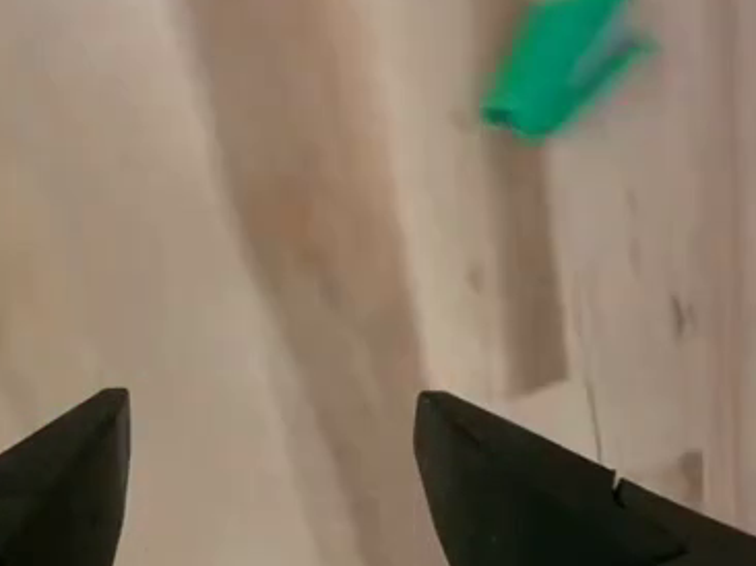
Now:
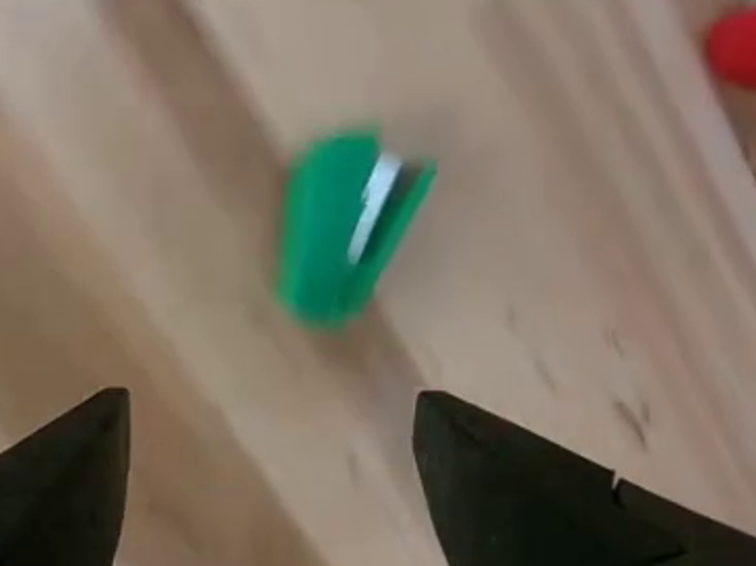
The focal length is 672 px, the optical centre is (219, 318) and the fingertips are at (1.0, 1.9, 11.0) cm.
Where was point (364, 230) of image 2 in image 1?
[587, 65]
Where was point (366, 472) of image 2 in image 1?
[481, 284]
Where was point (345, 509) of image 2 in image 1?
[454, 311]
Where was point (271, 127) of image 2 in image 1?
out of view
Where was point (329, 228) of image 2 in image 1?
[555, 58]
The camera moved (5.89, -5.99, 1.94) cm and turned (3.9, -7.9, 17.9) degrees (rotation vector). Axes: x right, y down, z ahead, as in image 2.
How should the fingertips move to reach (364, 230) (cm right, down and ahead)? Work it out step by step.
In image 1: (587, 65)
Lens distortion: small
With the camera's turn undone = (587, 65) rotated by (-3.9, 7.9, -17.9) degrees = (605, -22)
Shift in y = -22 - 230 = -252 px
Pixels from centre = -22 - 318 = -340 px
Depth = (focal length × move down - pixels from centre × move ahead) / shift = (672 × (-5.99) - (-340) × 1.94) / (-252) = (-4025.28 - (-659.6)) / (-252) = -3365.68 / (-252) = 13.4 cm
Right of the camera = (x - centre x) × depth / focal length = (364 - 219) × 13.4 / 672 = 2.9 cm
Down from the camera = (y - centre y) × depth / focal length = (230 - 318) × 13.4 / 672 = -1.8 cm
From the fingertips = (right, down, depth) - fingertips = (2.9, -1.8, 13.4) - (1.0, 1.9, 11.0) = (1.9, -3.7, 2.4) cm
If I closed now, would that point be between the fingertips? no
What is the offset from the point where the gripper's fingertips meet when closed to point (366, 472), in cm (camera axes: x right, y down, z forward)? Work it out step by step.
In image 1: (481, 284)
Lens distortion: small
With the camera's turn undone = (481, 284) rotated by (-3.9, 7.9, -17.9) degrees = (573, 230)
Shift in y = 230 - 472 = -242 px
Pixels from centre = 230 - 318 = -88 px
Depth = (focal length × move down - pixels from centre × move ahead) / shift = (672 × (-5.99) - (-88) × 1.94) / (-242) = (-4025.28 - (-170.72)) / (-242) = -3854.56 / (-242) = 15.9 cm
Right of the camera = (x - centre x) × depth / focal length = (366 - 219) × 15.9 / 672 = 3.5 cm
Down from the camera = (y - centre y) × depth / focal length = (472 - 318) × 15.9 / 672 = 3.6 cm
From the fingertips = (right, down, depth) - fingertips = (3.5, 3.6, 15.9) - (1.0, 1.9, 11.0) = (2.5, 1.7, 4.9) cm
If I closed now, would that point be between the fingertips? no
